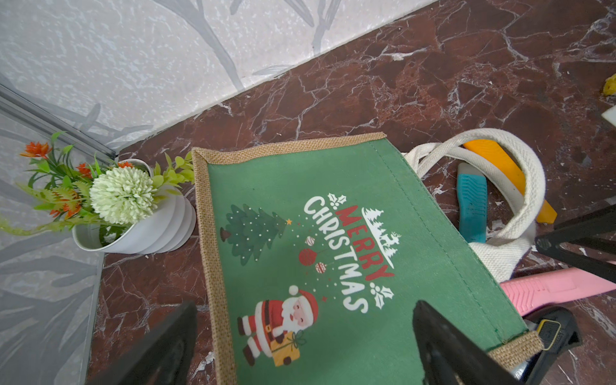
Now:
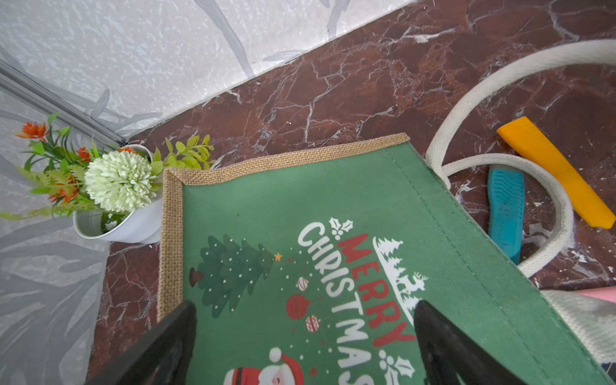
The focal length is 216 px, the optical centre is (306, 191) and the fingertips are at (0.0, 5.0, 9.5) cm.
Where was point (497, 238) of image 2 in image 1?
[466, 234]
